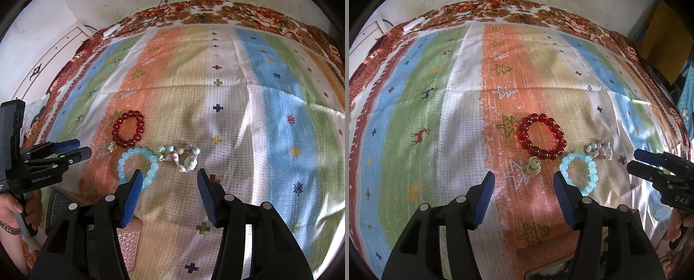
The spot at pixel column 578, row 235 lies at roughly 14.0 centimetres from the camera.
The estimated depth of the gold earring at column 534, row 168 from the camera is 17.1 centimetres.
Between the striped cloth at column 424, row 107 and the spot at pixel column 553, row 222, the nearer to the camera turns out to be the spot at pixel column 553, row 222.
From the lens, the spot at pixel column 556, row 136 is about 19.9 centimetres away.
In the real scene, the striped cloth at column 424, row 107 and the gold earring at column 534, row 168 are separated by 20.3 centimetres, point to point.
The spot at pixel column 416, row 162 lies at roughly 13.6 centimetres from the camera.
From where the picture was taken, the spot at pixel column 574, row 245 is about 13.3 centimetres away.
